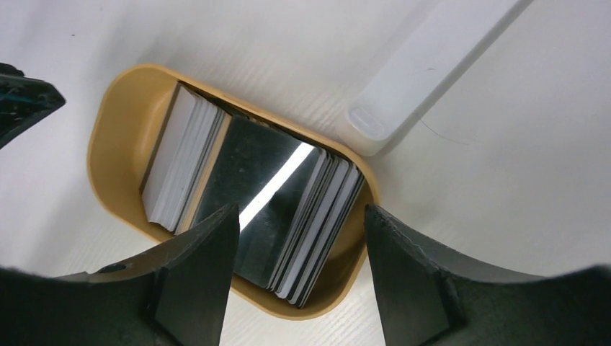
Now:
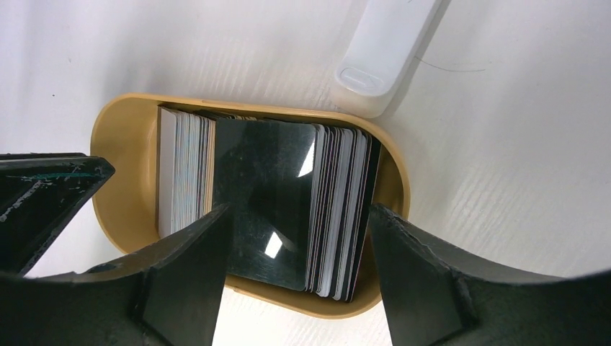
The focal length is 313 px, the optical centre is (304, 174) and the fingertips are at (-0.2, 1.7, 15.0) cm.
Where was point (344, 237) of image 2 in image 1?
[315, 250]
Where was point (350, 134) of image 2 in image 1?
[346, 165]
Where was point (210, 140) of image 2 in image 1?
[221, 130]
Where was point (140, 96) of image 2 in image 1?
[167, 71]
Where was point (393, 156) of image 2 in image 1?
[373, 194]
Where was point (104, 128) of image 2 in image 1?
[120, 85]
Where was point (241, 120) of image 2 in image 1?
[255, 123]
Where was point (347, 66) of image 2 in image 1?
[358, 106]
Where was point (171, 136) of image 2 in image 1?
[184, 115]
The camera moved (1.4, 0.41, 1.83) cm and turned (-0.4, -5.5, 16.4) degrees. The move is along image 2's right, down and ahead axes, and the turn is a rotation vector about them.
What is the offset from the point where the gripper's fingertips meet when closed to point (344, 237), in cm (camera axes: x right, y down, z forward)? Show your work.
Match in image 1: (315, 250)
Lens distortion: small
With the camera's turn undone = (315, 250) rotated by (0.4, 5.5, -16.4) degrees = (366, 238)
Parallax in x = 366 - 344 = 22 px
Pixels from centre = 366 - 304 = 62 px
Depth = (focal length * move right - pixels from centre * move ahead) / parallax = (313 * 1.4 - 62 * 1.83) / 22 = (438.2 - 113.46) / 22 = 324.74 / 22 = 14.8 cm
Right of the camera = (x - centre x) * depth / focal length = (344 - 304) * 14.8 / 313 = 1.9 cm
Down from the camera = (y - centre y) * depth / focal length = (237 - 174) * 14.8 / 313 = 3.0 cm
From the fingertips = (right, down, depth) - fingertips = (1.9, 3.0, 14.8) - (-0.2, 1.7, 15.0) = (2.1, 1.3, -0.2) cm
Would the fingertips close on that exact spot? maybe
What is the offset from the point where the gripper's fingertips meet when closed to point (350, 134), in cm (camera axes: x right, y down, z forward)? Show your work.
Match in image 1: (346, 165)
Lens distortion: small
With the camera's turn undone = (346, 165) rotated by (0.4, 5.5, -16.4) degrees = (372, 147)
Parallax in x = 372 - 350 = 22 px
Pixels from centre = 372 - 304 = 68 px
Depth = (focal length * move right - pixels from centre * move ahead) / parallax = (313 * 1.4 - 68 * 1.83) / 22 = (438.2 - 124.44) / 22 = 313.76 / 22 = 14.3 cm
Right of the camera = (x - centre x) * depth / focal length = (350 - 304) * 14.3 / 313 = 2.1 cm
Down from the camera = (y - centre y) * depth / focal length = (134 - 174) * 14.3 / 313 = -1.8 cm
From the fingertips = (right, down, depth) - fingertips = (2.1, -1.8, 14.3) - (-0.2, 1.7, 15.0) = (2.3, -3.5, -0.7) cm
Would the fingertips close on that exact spot? no
